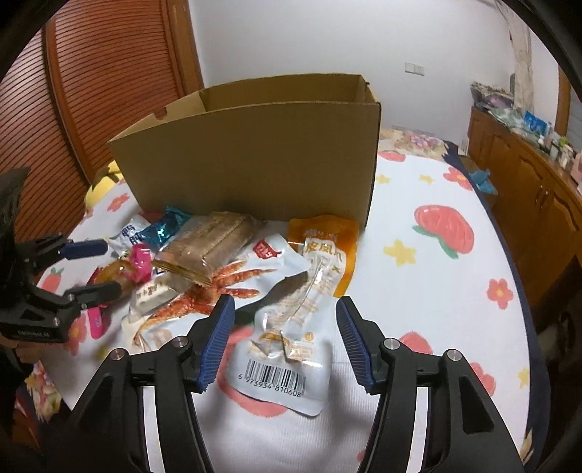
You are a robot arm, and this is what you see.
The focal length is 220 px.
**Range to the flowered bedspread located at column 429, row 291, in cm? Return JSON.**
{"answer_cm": 16}

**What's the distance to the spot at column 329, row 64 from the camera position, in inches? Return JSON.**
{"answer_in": 55}

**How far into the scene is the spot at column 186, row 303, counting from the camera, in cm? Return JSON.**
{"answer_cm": 16}

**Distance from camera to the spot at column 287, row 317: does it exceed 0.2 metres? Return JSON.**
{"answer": false}

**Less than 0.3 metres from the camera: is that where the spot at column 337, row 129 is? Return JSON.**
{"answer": true}

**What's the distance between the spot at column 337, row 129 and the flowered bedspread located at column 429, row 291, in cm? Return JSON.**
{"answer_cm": 15}

